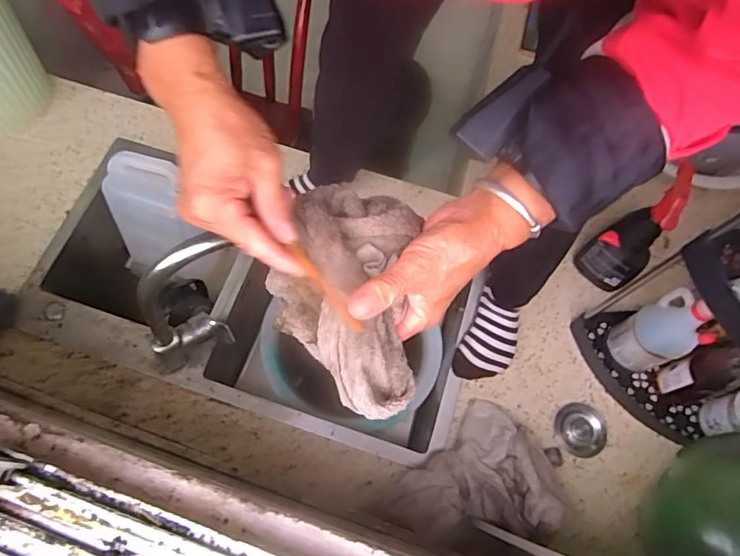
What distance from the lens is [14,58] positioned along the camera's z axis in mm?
917

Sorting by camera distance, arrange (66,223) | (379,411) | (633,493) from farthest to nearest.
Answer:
(66,223) → (633,493) → (379,411)

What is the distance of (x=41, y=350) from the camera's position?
835 mm

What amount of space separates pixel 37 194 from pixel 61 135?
138 millimetres

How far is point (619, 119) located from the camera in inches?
12.58

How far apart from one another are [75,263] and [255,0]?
32.07 inches

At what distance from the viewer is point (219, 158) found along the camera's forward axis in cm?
31.8

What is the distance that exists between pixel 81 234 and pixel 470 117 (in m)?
0.865

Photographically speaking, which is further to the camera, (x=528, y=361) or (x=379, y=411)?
(x=528, y=361)

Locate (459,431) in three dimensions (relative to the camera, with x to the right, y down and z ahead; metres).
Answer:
(0.139, 0.239, 0.812)

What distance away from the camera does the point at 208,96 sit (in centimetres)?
31.3

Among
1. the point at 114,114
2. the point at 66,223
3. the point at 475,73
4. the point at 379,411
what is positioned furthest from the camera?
the point at 475,73

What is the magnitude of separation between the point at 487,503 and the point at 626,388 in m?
0.316

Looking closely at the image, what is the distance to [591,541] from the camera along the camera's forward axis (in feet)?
2.465

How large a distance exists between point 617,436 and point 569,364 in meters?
0.129

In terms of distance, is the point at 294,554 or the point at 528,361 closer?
the point at 294,554

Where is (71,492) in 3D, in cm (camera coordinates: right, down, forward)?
(-22.3, 16.0, 37.6)

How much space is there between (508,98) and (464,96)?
1.764 meters

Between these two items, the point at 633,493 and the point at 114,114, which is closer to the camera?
the point at 633,493

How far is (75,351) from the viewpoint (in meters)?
0.840

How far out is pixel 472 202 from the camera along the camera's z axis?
0.364 metres

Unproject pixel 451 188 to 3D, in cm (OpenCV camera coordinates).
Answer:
(29.1, -32.0, 191.3)

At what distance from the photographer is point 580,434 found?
0.816 meters
